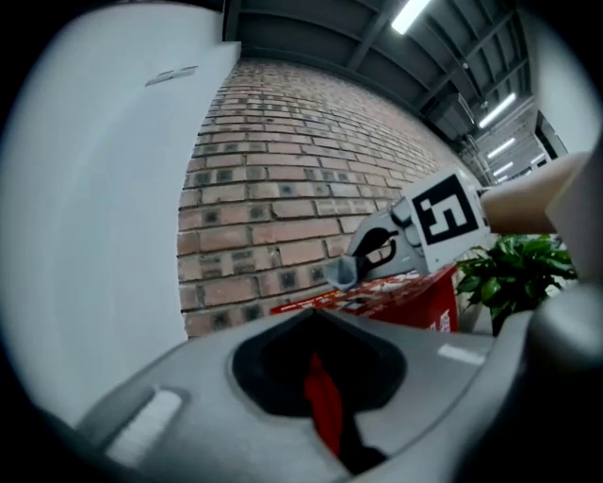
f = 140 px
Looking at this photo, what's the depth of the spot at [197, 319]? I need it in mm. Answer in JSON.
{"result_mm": 233}
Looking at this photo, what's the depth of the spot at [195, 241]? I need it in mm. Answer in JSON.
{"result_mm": 276}
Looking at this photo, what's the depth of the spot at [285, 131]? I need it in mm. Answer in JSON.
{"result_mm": 460}
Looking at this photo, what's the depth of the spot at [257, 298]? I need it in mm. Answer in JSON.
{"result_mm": 285}
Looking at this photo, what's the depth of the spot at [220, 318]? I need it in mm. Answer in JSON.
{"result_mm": 250}
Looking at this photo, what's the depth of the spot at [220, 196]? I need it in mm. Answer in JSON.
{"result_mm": 322}
